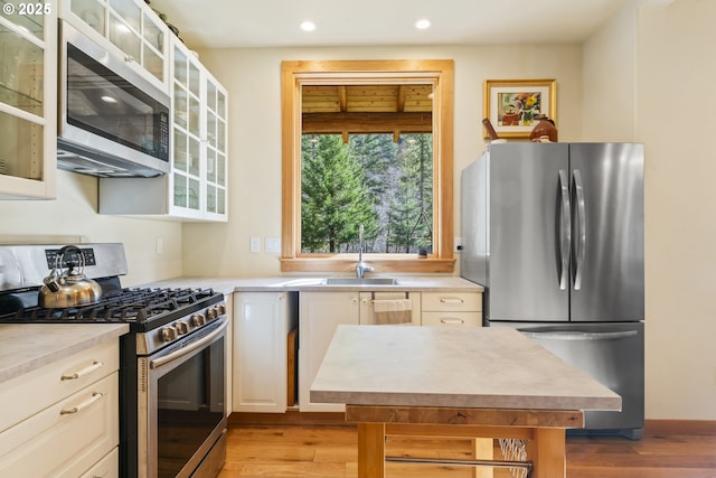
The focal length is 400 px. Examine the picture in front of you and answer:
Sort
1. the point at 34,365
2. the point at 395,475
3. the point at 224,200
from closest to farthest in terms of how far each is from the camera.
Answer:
the point at 34,365 → the point at 395,475 → the point at 224,200

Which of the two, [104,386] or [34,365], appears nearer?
[34,365]

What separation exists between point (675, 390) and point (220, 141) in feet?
11.6

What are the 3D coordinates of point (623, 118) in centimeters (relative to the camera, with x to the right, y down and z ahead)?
(177, -81, 264)

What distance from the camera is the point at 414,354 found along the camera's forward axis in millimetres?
1142

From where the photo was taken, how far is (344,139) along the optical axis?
337 cm

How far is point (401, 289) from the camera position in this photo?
2572 millimetres

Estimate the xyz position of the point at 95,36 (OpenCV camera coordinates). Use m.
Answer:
(-1.05, -0.81, 1.59)

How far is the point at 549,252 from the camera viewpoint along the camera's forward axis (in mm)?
2396

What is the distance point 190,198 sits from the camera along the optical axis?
2492 millimetres

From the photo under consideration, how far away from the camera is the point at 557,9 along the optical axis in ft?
8.82

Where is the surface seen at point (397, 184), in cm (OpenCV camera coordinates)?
(34, -46, 336)

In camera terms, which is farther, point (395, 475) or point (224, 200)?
point (224, 200)

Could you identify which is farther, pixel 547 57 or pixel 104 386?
pixel 547 57

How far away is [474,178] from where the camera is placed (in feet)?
9.03

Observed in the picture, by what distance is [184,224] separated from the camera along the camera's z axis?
10.5 ft

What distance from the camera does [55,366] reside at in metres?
1.10

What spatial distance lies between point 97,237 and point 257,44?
1.91 meters

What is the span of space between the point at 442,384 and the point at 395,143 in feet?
8.95

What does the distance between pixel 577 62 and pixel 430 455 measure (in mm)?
3084

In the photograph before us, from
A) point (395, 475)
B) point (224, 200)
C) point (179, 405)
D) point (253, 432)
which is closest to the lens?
point (179, 405)

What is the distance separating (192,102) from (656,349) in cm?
335

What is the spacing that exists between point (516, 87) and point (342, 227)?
1776 millimetres
